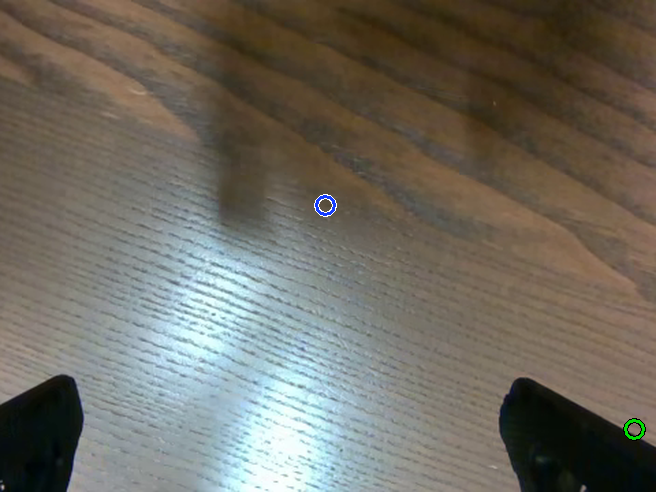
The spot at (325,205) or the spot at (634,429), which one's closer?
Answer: the spot at (325,205)
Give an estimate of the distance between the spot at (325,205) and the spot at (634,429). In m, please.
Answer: around 0.149 meters
